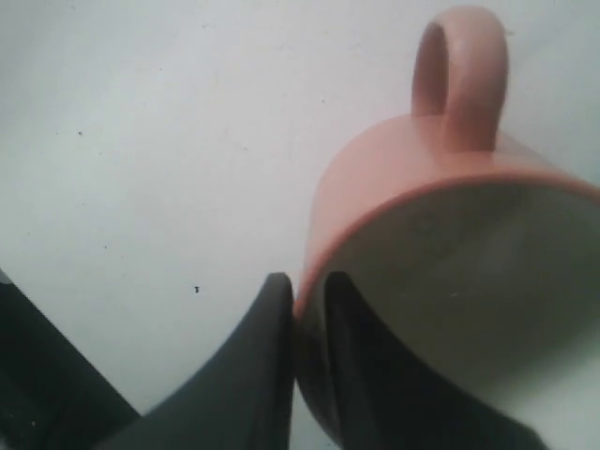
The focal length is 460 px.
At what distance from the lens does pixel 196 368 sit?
221mm

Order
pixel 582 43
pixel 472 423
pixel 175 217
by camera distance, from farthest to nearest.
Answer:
pixel 175 217 → pixel 582 43 → pixel 472 423

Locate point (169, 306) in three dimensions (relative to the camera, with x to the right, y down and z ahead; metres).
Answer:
(-0.061, 0.047, 0.217)

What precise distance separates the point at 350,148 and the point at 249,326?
0.343 feet

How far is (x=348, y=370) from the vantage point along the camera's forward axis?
8.8 cm

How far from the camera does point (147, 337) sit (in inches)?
8.76

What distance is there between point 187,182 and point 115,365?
0.331ft

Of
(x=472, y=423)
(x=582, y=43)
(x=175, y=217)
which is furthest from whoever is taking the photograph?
(x=175, y=217)

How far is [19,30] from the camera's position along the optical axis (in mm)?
210

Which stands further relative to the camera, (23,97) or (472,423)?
(23,97)

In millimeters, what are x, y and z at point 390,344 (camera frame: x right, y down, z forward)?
(17, 26, 87)

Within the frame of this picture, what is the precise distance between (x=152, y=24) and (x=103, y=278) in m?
0.12

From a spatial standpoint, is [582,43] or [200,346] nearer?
[582,43]

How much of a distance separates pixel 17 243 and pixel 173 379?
10.1cm

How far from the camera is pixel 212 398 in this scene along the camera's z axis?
0.07m

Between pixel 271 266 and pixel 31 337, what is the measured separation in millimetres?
130

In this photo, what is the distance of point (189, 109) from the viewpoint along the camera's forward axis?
198 mm

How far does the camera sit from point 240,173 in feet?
0.65

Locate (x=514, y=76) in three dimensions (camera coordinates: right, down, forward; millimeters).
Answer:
(77, -46, 167)

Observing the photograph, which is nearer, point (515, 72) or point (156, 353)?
point (515, 72)

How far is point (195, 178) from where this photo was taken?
203 millimetres

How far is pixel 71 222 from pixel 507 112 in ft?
0.64

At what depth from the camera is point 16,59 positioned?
21.2 centimetres
